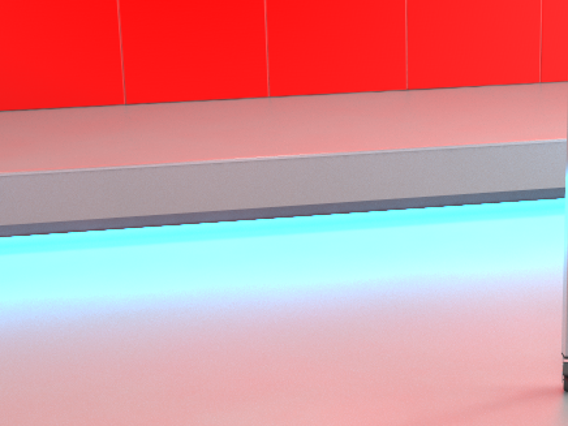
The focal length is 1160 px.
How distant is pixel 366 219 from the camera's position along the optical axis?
355cm

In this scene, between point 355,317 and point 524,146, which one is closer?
point 355,317

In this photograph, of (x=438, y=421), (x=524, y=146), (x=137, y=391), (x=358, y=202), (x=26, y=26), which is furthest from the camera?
(x=26, y=26)

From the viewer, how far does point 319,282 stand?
3.08 metres

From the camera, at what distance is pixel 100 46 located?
3.99 metres

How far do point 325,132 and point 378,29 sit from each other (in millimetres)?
644

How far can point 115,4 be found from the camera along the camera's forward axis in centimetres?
396

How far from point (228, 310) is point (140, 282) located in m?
0.33

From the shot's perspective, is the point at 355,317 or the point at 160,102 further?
the point at 160,102

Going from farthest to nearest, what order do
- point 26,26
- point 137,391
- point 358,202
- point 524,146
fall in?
point 26,26 > point 358,202 > point 524,146 > point 137,391

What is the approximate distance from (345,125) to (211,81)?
63 cm

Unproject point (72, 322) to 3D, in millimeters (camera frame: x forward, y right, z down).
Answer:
(2906, -515, 265)

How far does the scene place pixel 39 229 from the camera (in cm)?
355

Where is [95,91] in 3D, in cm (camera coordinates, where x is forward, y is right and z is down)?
(404, -65, -42)

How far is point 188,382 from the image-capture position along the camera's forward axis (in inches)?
101

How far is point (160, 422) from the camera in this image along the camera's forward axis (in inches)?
94.3

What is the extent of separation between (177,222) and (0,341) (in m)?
0.88

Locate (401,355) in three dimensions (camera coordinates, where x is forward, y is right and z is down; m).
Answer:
(2.63, 0.27, 0.32)

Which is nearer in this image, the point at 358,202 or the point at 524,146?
the point at 524,146

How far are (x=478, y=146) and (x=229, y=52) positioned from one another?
1.07 metres

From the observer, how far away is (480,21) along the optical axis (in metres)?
4.09

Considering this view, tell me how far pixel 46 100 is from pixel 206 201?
3.16 ft

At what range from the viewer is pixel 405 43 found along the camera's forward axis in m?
4.08
